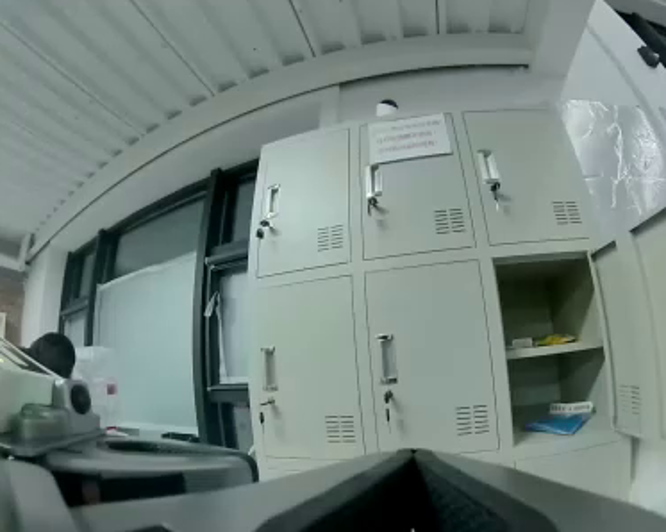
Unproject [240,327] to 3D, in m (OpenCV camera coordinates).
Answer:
(-0.603, 0.374, 1.741)

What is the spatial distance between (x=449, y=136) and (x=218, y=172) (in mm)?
1971

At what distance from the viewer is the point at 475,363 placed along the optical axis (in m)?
0.471

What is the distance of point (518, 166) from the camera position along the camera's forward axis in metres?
0.571

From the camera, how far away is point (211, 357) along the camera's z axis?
5.688ft

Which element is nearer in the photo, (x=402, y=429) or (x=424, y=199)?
(x=402, y=429)

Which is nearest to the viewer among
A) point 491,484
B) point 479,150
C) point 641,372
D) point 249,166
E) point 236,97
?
point 491,484

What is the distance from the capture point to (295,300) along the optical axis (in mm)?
677

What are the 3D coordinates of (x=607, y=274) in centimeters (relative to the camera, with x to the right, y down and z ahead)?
(56.7, -1.1, 38.3)

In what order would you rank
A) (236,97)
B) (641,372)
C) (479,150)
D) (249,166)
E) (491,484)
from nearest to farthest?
(491,484) → (641,372) → (479,150) → (236,97) → (249,166)

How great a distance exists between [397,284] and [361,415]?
0.990 ft

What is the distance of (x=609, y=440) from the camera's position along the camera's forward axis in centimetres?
29.4

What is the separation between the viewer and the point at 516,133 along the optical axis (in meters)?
0.603

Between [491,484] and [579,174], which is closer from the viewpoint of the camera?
[491,484]

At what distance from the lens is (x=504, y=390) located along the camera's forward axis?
429mm

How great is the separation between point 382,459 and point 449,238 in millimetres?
564

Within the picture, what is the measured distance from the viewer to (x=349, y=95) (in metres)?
1.605

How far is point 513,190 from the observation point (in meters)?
0.557

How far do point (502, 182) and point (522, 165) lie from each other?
83mm

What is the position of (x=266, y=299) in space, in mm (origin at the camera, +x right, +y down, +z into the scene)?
(-171, 81, 712)

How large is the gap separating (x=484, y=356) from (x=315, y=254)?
46.7cm

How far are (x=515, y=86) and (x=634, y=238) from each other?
142.4 cm
